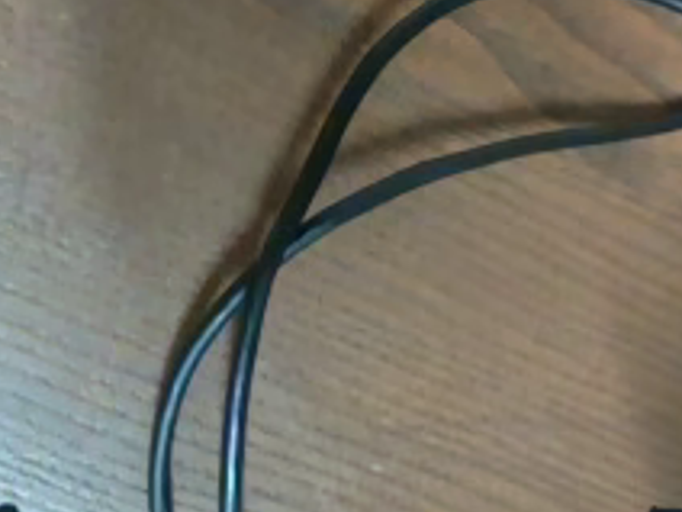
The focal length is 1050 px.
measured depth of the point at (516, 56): 0.234 m
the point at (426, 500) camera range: 0.244 m
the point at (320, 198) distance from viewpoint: 0.226 m
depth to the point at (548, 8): 0.235 m
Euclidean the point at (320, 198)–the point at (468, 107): 0.039 m
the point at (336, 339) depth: 0.232 m
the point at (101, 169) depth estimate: 0.212 m
